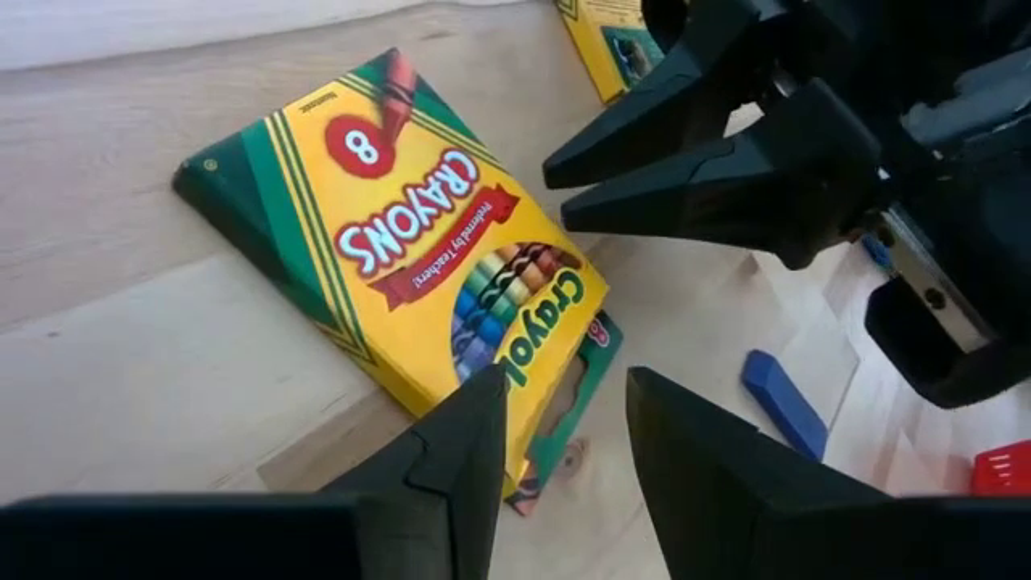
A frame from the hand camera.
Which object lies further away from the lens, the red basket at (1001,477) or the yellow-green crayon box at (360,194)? The farther one is the red basket.
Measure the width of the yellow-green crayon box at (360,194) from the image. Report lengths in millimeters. About 97 millimeters across.
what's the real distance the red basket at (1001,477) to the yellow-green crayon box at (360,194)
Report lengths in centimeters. The distance is about 38.0 centimeters.
